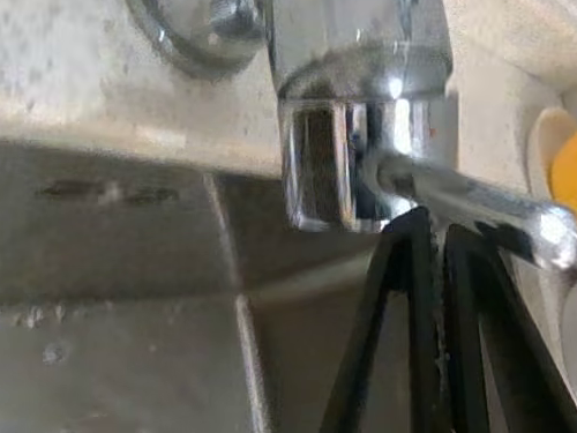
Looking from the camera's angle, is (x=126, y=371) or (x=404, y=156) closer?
(x=404, y=156)

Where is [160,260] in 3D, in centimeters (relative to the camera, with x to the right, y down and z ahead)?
(-6.2, 2.2, 37.8)

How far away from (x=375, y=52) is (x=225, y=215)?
0.489 ft

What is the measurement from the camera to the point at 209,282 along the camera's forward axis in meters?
0.469

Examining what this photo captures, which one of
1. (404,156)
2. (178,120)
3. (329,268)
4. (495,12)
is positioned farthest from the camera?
(329,268)

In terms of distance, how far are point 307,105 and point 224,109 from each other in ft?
0.214

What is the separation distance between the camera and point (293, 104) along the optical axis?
185 mm

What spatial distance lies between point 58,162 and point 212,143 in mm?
48

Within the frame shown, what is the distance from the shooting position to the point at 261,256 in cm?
42.5

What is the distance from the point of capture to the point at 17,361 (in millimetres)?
401

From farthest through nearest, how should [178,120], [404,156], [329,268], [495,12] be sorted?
[329,268] > [495,12] > [178,120] > [404,156]

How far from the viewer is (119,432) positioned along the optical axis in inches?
16.80

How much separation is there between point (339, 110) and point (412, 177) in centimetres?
2.8

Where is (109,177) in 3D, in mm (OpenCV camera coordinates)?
(-53, -11, 231)

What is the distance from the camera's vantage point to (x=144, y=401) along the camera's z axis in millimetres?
444

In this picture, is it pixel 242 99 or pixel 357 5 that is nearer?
pixel 357 5

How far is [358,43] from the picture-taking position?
0.178 m

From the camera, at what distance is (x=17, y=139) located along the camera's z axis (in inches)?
7.32

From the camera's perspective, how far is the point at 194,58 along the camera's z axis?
0.225 m

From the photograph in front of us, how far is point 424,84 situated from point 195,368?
0.341m

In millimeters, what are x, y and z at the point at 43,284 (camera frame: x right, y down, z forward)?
(-119, 34, 376)

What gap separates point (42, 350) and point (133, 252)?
106 millimetres
